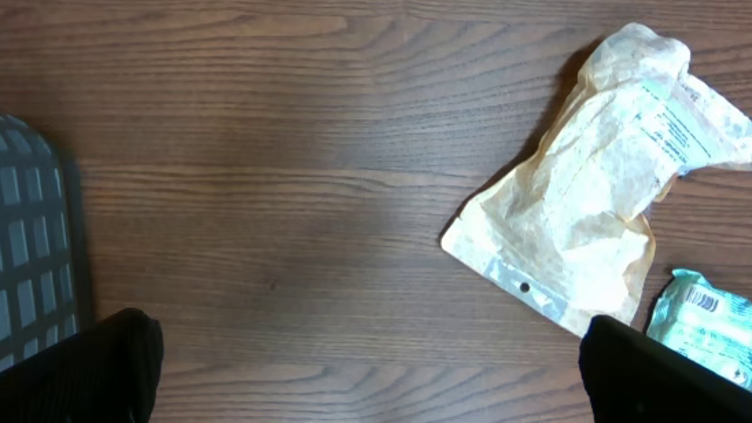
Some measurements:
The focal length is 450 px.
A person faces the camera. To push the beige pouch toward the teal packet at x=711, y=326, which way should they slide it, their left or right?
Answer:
left
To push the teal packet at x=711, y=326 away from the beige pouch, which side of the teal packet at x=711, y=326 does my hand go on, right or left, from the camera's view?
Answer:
left
